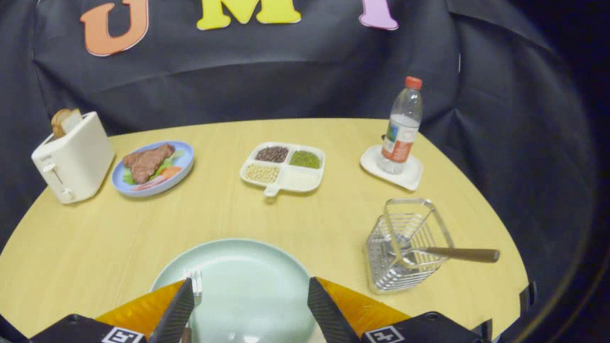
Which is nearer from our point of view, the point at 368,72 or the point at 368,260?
the point at 368,260

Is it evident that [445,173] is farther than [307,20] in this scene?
No

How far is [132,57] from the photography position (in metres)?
0.519

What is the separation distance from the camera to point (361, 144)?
23.82 inches

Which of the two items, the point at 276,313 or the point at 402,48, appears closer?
the point at 276,313

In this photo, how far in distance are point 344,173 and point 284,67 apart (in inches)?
19.46

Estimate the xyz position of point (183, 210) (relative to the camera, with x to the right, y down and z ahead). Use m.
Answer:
(-0.201, 0.076, 0.341)

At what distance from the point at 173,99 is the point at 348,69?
641 millimetres

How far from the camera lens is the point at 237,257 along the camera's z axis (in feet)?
0.880

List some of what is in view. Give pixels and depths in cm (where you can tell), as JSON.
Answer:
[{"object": "silver wire cutlery holder", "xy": [407, 245]}, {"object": "white toaster", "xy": [72, 159], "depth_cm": 25.4}, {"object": "pale green round plate", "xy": [250, 307], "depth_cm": 21.3}, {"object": "round pale wooden table", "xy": [115, 235], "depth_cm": 26.4}]

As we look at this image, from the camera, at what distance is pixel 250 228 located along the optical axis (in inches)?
12.86

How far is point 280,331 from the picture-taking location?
0.188m

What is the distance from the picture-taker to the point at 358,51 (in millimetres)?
721

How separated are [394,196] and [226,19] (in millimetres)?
760

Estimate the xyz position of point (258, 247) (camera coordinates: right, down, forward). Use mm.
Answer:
(-57, 112, 274)

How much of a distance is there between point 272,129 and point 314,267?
0.487m

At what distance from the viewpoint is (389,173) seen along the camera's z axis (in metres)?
0.479

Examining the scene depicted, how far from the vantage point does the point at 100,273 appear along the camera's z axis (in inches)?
7.75
